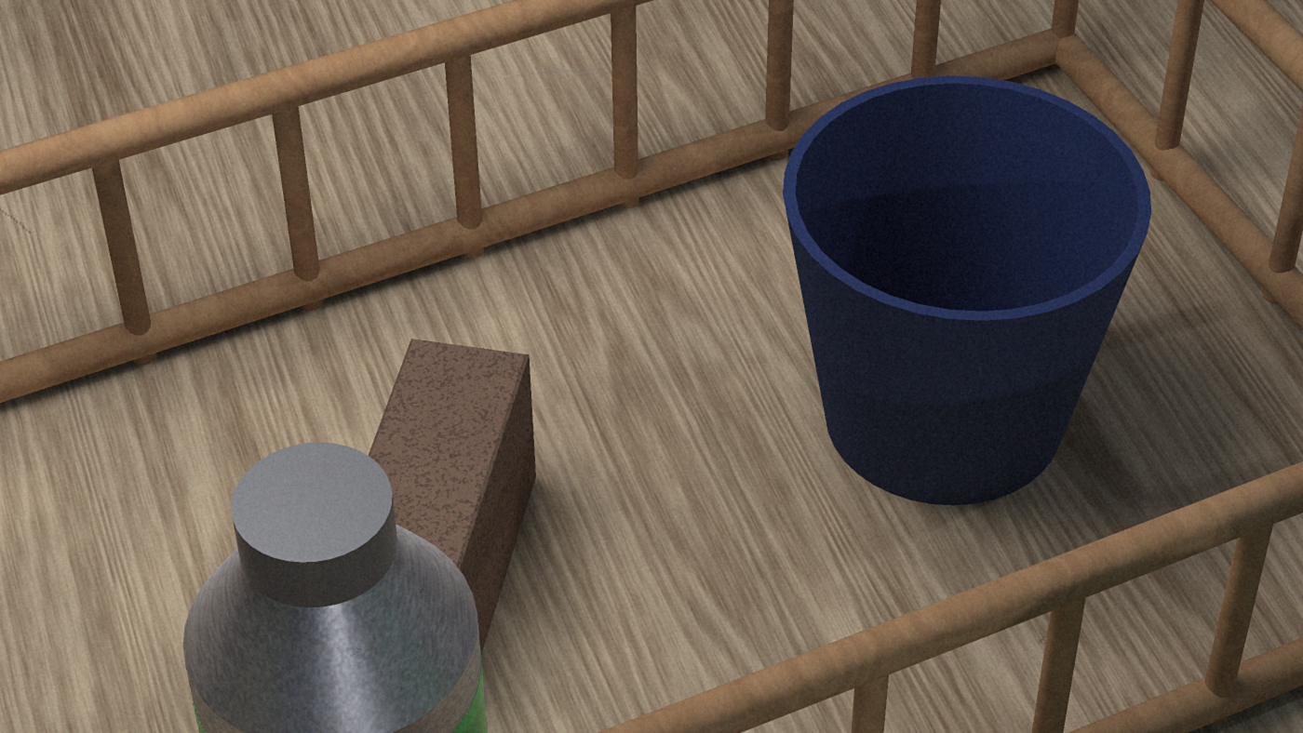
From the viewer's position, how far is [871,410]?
643 millimetres

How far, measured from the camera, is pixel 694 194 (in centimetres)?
74.6

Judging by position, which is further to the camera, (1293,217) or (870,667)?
(1293,217)

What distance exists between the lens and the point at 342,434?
26.87 inches

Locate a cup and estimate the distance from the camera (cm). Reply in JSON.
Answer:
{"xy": [961, 239], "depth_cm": 68.5}

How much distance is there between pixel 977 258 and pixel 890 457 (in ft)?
0.213

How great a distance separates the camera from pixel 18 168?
2.100ft

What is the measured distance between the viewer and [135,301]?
685 millimetres

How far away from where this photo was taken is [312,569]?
492 millimetres

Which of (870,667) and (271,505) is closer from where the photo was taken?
(271,505)

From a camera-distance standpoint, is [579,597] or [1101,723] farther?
[579,597]

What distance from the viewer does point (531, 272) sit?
0.724 m

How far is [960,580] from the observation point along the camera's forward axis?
2.122 ft

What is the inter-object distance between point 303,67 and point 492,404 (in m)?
0.102

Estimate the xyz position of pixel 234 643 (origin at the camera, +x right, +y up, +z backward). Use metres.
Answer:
(-0.079, -0.053, -0.509)

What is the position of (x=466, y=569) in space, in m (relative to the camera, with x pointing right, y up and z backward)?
(-0.041, -0.046, -0.601)

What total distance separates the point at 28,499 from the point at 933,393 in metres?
0.227

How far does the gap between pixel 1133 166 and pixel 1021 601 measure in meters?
0.139
